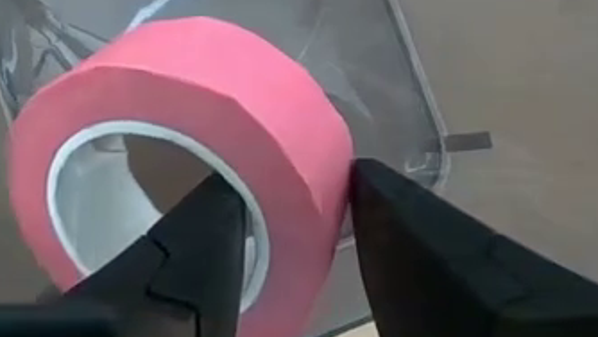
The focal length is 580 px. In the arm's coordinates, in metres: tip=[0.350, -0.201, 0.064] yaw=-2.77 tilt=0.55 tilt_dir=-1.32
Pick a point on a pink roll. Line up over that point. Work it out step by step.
Pink roll: pixel (192, 86)
Spot straight below the gripper: (294, 183)
Offset right in the picture ≈ -0.019 m
Offset up in the picture ≈ 0.014 m
Picture right, in the arm's axes = (cos(yaw), sin(yaw)) = (cos(-2.77), sin(-2.77)) = (-0.932, -0.363)
Picture up, in the arm's axes = (-sin(yaw), cos(yaw)) = (0.363, -0.932)
Move = offset right × picture right + offset up × picture up = -0.019 × (-0.932, -0.363) + 0.014 × (0.363, -0.932) = (0.023, -0.006) m
New position = tip + move = (0.350, -0.201) + (0.023, -0.006) = (0.373, -0.207) m
Distance to move = √(0.023² + (-0.006)²) = 0.024 m
Already lined up (within 0.02 m)? 0.024 ≥ 0.02, so no
